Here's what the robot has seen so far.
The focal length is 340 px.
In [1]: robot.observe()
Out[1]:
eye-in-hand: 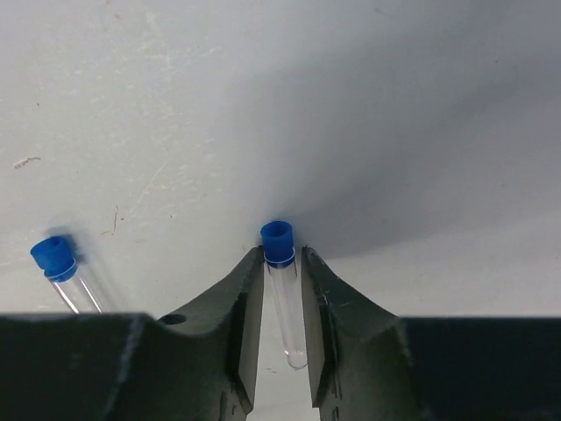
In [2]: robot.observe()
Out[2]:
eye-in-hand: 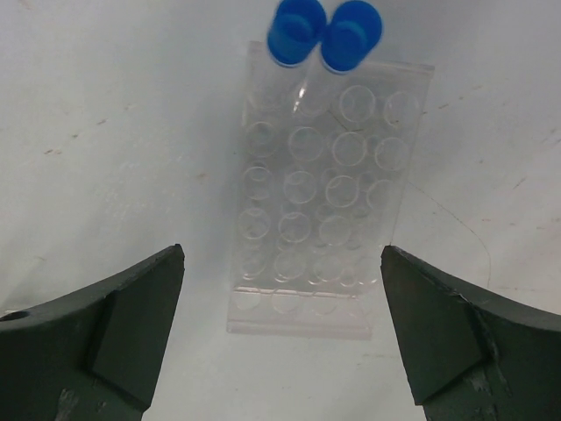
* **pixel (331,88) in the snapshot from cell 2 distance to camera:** 7 in
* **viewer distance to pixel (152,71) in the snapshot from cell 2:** 6 in
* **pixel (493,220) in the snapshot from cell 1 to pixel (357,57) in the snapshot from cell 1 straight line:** 4 in
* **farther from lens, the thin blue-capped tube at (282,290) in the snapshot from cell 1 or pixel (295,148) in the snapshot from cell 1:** the thin blue-capped tube at (282,290) in the snapshot from cell 1
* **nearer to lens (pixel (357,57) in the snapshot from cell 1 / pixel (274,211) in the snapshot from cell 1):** pixel (357,57) in the snapshot from cell 1
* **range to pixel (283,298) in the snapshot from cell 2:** 8 in
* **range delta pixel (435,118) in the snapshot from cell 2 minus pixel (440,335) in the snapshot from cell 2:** 3 in
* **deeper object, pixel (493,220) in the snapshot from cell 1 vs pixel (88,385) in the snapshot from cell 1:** pixel (493,220) in the snapshot from cell 1
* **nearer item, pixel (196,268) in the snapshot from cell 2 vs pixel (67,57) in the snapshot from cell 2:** pixel (67,57) in the snapshot from cell 2
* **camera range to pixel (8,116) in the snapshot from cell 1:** 5 in
